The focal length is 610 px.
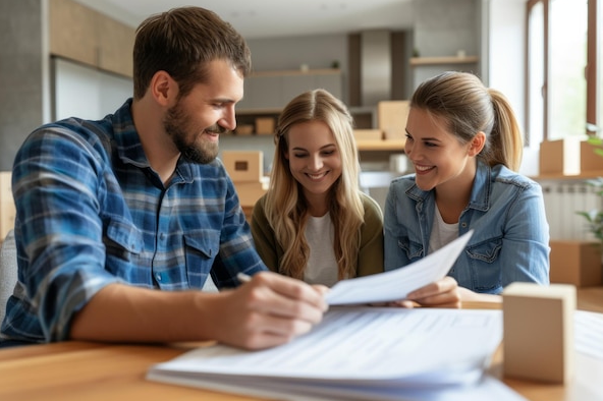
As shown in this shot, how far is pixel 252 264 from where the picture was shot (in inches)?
47.4

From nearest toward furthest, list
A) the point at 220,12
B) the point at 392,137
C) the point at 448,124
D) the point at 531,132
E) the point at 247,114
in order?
the point at 448,124 < the point at 392,137 < the point at 531,132 < the point at 220,12 < the point at 247,114

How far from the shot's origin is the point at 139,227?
3.53ft

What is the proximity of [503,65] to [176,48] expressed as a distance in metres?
5.69

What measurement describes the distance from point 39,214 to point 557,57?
555 centimetres

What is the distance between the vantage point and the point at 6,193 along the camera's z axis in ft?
11.6

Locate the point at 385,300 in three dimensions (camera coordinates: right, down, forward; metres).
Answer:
(0.10, 0.12, 0.75)

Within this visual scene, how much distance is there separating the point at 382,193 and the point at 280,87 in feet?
18.7

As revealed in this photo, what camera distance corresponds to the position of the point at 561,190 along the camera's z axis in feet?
16.1

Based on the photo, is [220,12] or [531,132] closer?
[531,132]

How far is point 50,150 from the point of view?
886 millimetres

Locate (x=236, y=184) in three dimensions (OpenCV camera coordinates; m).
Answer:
(-0.27, -0.07, 2.53)

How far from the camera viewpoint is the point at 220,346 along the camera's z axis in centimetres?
63

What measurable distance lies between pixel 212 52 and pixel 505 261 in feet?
2.60

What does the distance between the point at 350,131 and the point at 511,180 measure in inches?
21.5

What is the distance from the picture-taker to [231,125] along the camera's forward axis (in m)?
1.23

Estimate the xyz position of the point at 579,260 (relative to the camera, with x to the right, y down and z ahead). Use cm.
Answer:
(195, 42, 428)

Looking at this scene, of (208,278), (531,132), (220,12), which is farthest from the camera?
(220,12)

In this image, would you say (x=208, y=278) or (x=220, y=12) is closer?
(x=208, y=278)

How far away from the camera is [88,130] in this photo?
1.02 meters

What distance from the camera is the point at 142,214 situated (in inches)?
42.7

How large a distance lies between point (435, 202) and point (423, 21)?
5.59 m
